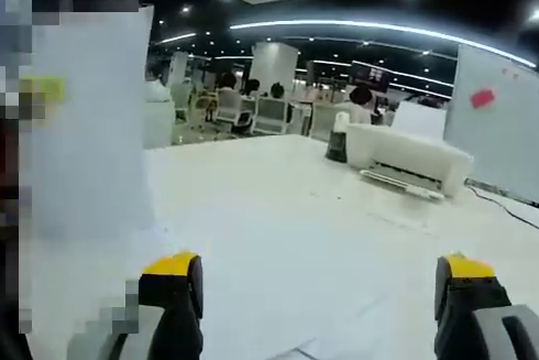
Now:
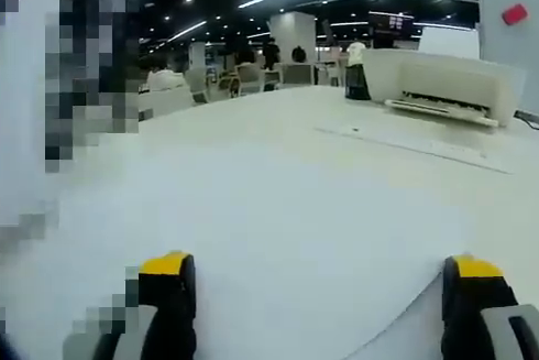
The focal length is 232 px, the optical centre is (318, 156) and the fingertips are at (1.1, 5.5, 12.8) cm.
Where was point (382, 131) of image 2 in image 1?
[353, 198]
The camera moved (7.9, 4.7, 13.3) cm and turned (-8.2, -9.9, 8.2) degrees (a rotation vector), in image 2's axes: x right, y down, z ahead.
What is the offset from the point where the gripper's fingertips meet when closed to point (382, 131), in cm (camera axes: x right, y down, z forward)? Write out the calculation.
Same point in image 1: (353, 198)
Lens distortion: too large to triangulate
Depth ≈ 35.4 cm
Right of the camera ≈ 10.0 cm
Down from the camera ≈ -3.9 cm
From the fingertips = (right, down, depth) - fingertips = (10.0, -3.9, 35.4) - (1.1, 5.5, 12.8) = (8.9, -9.4, 22.6) cm
Between the fingers? no
